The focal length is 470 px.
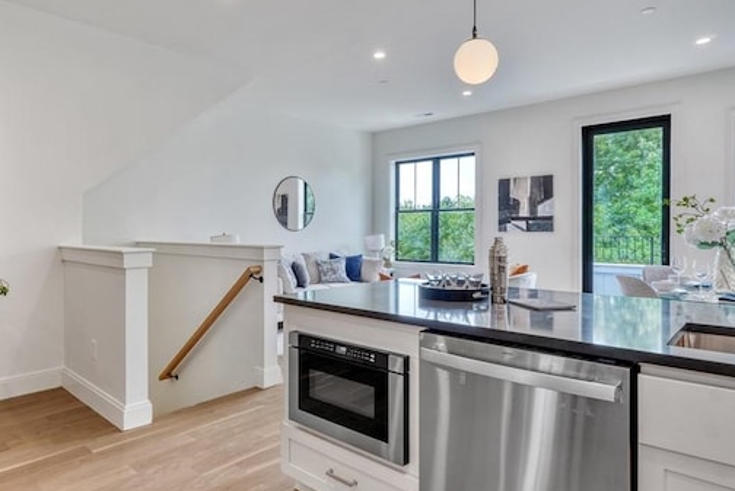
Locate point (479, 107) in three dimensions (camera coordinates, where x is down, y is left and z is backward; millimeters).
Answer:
(-1916, -1530, -6498)

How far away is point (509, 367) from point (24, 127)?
381 centimetres

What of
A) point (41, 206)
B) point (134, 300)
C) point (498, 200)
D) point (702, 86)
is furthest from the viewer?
point (498, 200)

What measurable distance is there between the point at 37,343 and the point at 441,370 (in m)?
3.41

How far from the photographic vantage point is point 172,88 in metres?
4.23

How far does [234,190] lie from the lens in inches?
236

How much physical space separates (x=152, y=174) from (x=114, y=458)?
3249mm

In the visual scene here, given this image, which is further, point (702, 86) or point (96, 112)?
point (702, 86)

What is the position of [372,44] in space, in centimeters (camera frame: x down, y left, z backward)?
(-181, -4, -416)

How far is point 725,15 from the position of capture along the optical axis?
370 centimetres

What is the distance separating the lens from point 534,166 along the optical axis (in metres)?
6.32

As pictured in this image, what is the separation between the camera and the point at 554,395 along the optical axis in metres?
1.41

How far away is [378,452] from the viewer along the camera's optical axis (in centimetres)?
186

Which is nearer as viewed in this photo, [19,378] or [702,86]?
[19,378]

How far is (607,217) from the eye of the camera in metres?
5.91

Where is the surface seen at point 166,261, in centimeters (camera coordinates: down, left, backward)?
(15, 191, -441)

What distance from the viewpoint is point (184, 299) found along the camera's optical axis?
4.25 m

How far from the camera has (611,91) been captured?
571cm

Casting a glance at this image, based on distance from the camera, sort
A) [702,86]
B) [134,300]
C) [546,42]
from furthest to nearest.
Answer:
[702,86], [546,42], [134,300]

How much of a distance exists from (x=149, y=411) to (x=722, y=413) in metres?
2.99

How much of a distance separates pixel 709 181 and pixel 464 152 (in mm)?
2979

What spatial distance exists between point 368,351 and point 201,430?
1.64m

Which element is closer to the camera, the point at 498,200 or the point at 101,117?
the point at 101,117
